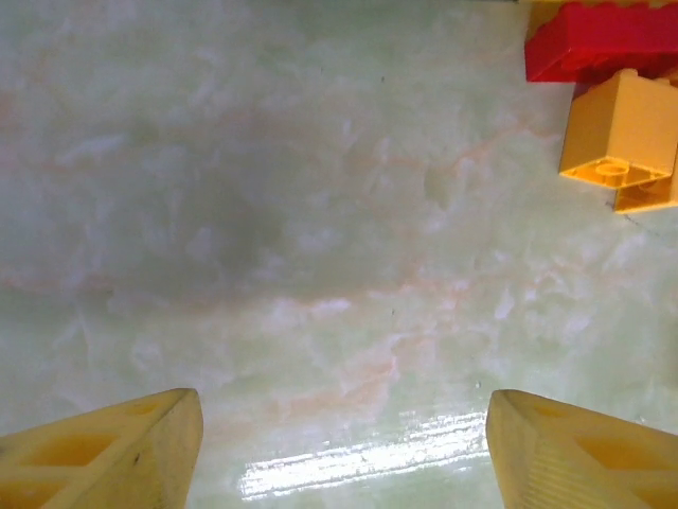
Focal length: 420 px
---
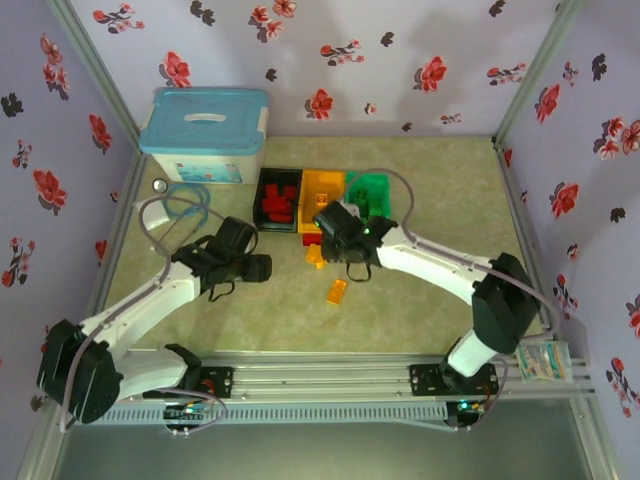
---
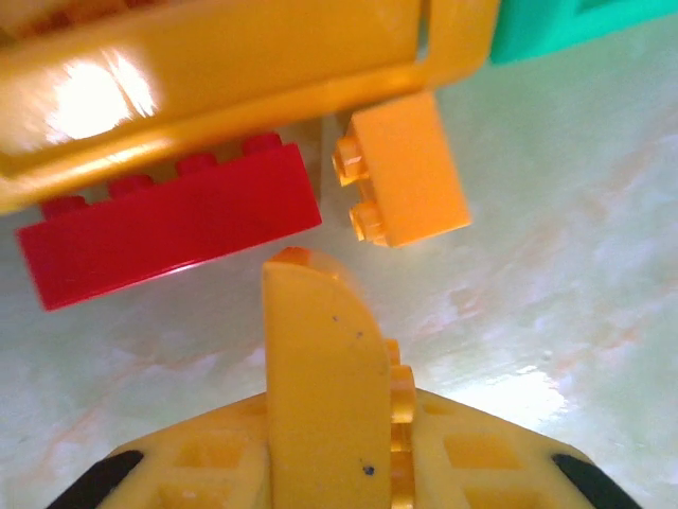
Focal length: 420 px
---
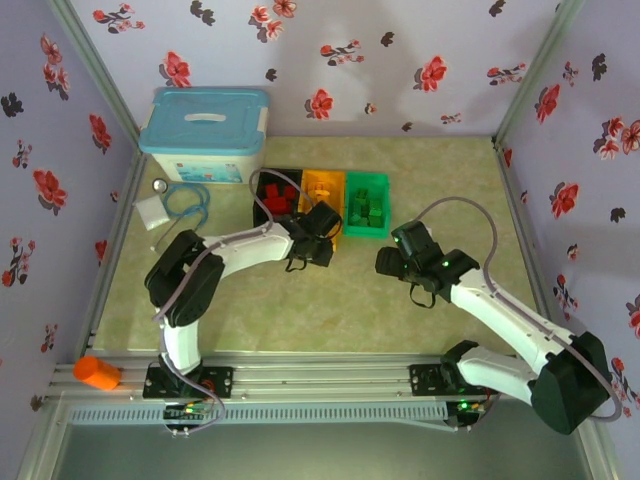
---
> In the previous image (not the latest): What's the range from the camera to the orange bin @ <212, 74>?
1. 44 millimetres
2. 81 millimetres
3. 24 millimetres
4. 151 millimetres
2
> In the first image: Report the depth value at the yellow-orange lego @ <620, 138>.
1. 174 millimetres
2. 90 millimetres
1
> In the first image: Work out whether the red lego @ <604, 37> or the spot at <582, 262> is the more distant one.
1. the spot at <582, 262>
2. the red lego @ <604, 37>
1
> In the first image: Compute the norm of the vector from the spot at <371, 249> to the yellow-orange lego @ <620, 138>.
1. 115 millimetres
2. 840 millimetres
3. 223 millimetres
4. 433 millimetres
1
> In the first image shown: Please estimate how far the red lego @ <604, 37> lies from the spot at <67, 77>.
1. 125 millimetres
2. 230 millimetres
2
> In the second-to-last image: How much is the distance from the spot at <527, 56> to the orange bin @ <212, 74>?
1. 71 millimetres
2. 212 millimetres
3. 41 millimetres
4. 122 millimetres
1
